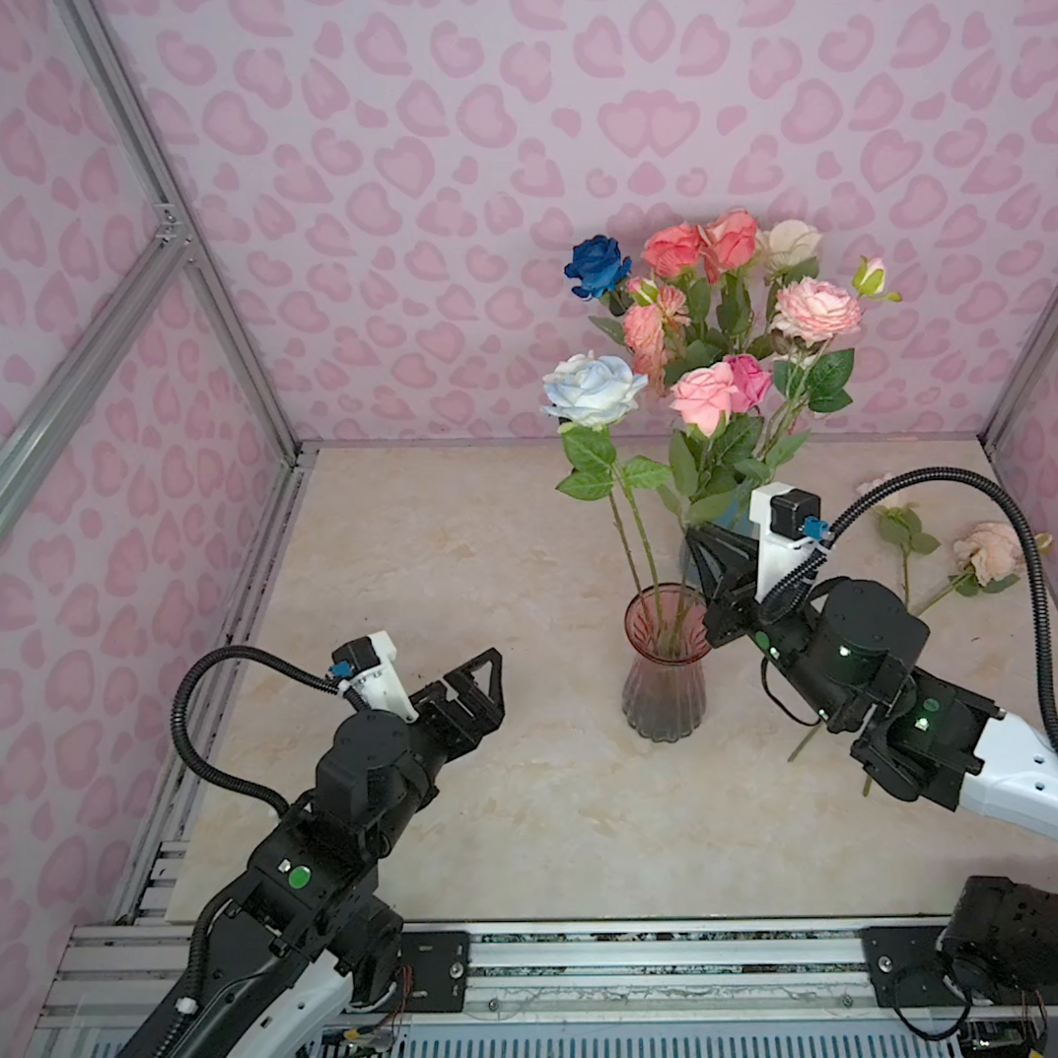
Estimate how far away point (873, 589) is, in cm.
52.2
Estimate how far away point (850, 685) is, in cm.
52.7
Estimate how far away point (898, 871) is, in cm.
81.8
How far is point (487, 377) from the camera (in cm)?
116.7
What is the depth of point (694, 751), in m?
0.90
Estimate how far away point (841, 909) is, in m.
0.79
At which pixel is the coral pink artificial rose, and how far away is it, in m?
(670, 249), 0.814 m
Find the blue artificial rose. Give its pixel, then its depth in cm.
(599, 267), 79.3 cm
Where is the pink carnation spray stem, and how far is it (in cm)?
(648, 324), 76.3 cm
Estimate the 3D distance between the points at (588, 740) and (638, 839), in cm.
13.0
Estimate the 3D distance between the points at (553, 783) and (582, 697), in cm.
11.5
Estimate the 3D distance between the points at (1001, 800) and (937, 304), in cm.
78.7
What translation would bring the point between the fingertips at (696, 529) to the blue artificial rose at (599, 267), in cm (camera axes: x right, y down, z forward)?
-9.0, -27.8, 11.3
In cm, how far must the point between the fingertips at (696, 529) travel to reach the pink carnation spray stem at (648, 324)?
22.8
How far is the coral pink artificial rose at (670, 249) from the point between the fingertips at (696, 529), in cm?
33.3
